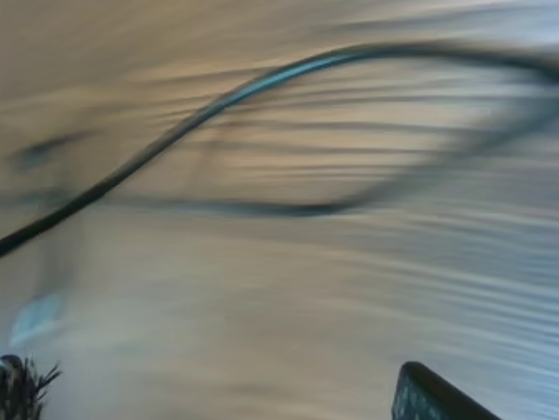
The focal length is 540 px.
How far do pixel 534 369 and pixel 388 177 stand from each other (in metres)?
0.081

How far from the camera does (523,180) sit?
0.584 feet

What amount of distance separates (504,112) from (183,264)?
187 millimetres

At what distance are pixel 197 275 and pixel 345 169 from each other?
0.119 metres

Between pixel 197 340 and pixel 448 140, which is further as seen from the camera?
pixel 197 340

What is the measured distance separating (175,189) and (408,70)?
0.477 feet

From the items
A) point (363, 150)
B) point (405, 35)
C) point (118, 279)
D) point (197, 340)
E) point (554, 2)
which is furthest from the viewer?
point (118, 279)

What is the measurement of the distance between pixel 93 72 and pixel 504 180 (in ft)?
0.769

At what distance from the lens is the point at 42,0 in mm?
326

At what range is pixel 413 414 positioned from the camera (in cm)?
9.2

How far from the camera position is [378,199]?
0.697ft

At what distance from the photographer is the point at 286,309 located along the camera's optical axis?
0.853ft

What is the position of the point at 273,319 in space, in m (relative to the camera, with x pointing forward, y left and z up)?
(0.268, 0.004, -0.053)

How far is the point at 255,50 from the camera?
229 mm

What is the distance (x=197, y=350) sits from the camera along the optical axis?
1.036 feet

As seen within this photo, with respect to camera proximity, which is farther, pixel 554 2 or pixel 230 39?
pixel 230 39

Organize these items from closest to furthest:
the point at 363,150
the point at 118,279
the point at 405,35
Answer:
the point at 405,35 < the point at 363,150 < the point at 118,279

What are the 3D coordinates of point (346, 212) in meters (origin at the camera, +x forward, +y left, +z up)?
(0.223, -0.027, -0.001)

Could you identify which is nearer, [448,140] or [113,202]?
[448,140]

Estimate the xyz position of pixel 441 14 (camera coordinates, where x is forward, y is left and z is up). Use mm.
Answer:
(178, -52, 63)

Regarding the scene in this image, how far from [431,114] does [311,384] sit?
14.1cm

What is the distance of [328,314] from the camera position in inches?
9.60

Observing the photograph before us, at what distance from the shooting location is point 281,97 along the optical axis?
0.228 m
